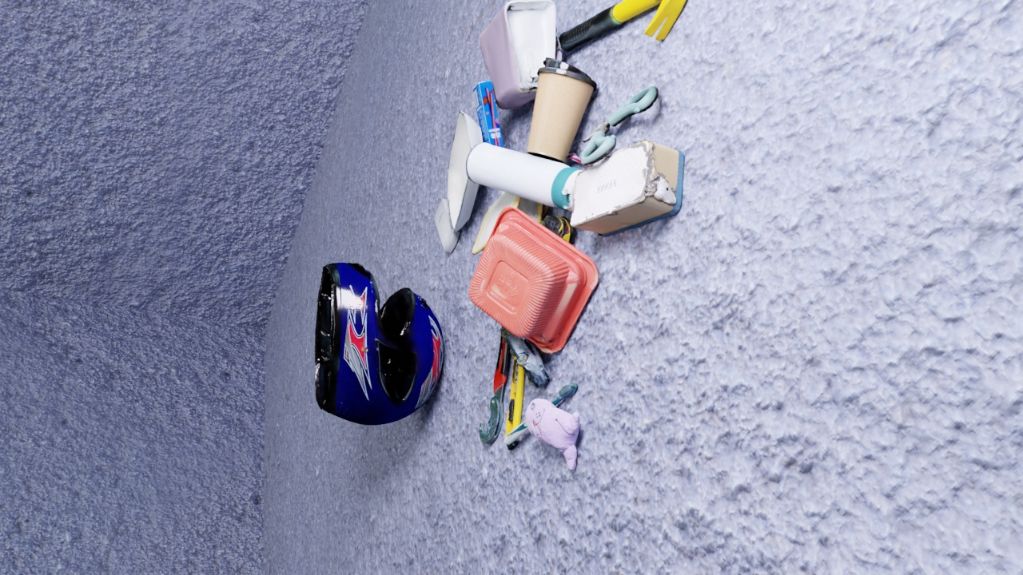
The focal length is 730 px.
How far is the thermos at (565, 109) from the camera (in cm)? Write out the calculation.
Opposite edges: (571, 65), (544, 156)
Physical size across the view: about 14.3 cm
Apparent size = sqrt((571 - 544)^2 + (156 - 65)^2) = 95 px
Depth = focal length * physical size / apparent size = 730 * 14.3 / 95 = 109.9 cm
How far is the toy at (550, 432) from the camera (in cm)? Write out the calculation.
Opposite edges: (526, 410), (577, 458)
Physical size across the view: about 9.6 cm
Apparent size = sqrt((577 - 526)^2 + (458 - 410)^2) = 70 px
Depth = focal length * physical size / apparent size = 730 * 9.6 / 70 = 100.1 cm
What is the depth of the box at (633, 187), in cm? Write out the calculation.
Opposite edges: (569, 210), (683, 175)
Physical size across the view: about 15.3 cm
Apparent size = sqrt((683 - 569)^2 + (210 - 175)^2) = 119 px
Depth = focal length * physical size / apparent size = 730 * 15.3 / 119 = 93.9 cm
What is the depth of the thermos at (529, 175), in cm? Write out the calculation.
Opposite edges: (467, 159), (571, 187)
Physical size across the view: about 16.2 cm
Apparent size = sqrt((571 - 467)^2 + (187 - 159)^2) = 108 px
Depth = focal length * physical size / apparent size = 730 * 16.2 / 108 = 109.5 cm
